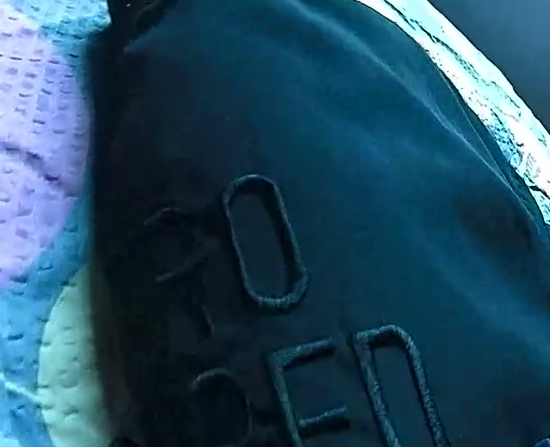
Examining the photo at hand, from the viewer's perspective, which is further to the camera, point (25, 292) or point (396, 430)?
point (25, 292)

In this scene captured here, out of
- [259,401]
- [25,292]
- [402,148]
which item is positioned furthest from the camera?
[402,148]

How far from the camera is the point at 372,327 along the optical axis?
0.302 ft

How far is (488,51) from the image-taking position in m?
0.784

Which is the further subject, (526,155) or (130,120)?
(526,155)

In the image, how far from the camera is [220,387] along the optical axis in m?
0.086

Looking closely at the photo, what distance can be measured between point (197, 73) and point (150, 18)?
42mm

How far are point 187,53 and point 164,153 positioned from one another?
34mm

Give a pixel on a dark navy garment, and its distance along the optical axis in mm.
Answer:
(307, 242), 97 mm

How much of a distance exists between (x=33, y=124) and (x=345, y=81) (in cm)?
9.5

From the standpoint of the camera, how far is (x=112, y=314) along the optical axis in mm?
117

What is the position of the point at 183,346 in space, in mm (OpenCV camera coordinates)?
(-20, 25, 94)

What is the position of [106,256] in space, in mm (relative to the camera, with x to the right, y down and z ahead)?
(-47, 8, 123)

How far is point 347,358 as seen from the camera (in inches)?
3.42

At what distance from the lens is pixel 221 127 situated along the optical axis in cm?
10.9

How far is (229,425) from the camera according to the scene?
83 mm

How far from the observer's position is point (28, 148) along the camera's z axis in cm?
12.4

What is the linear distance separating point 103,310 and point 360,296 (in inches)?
2.63
